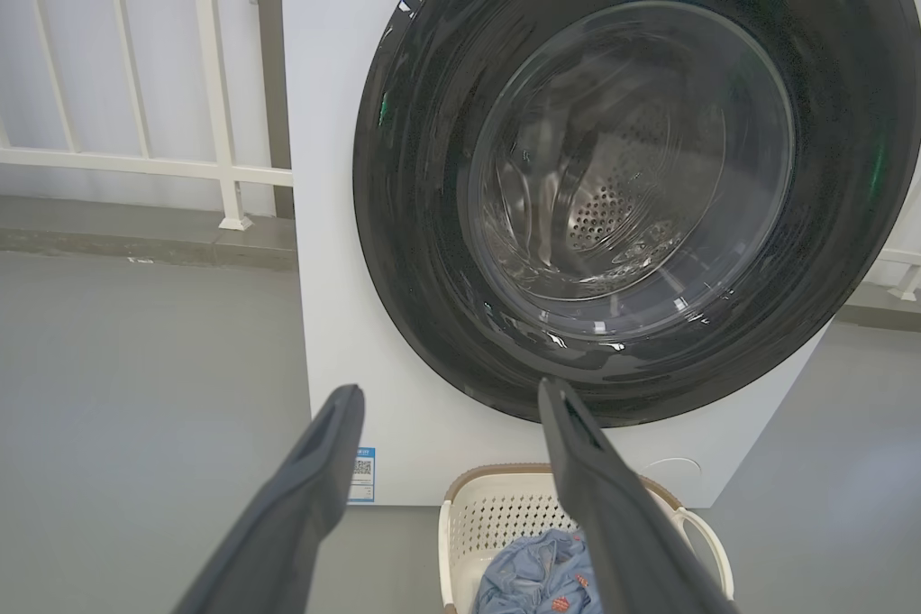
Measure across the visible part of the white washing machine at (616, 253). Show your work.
Physical size ≈ 52.1 cm
Edge pixels: (298, 253), (876, 253)
Size in pixels = 876 − 298 = 578 px
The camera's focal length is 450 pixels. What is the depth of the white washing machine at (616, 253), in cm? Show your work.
Distance from the camera = focal length × physical size ÷ size in pixels = 450 × 52.1 ÷ 578 = 40.6 cm
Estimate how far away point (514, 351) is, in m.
0.445
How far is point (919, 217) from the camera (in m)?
1.326
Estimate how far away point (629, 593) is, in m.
0.065
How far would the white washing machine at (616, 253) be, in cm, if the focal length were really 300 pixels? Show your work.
Distance from the camera = focal length × physical size ÷ size in pixels = 300 × 52.1 ÷ 578 = 27.0 cm
